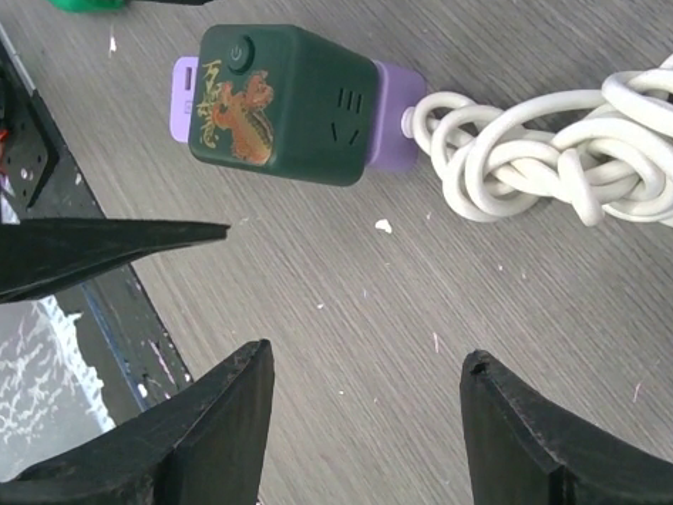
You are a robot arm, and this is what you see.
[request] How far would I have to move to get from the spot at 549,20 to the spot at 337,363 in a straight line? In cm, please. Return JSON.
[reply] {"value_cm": 20.0}
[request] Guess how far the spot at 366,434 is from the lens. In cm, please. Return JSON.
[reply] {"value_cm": 33.0}
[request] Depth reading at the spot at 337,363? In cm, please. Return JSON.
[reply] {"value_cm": 34.1}
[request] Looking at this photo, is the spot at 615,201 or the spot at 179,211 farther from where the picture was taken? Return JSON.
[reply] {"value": "spot at 179,211"}
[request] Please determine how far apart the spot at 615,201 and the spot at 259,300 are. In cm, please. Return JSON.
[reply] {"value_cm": 22.7}
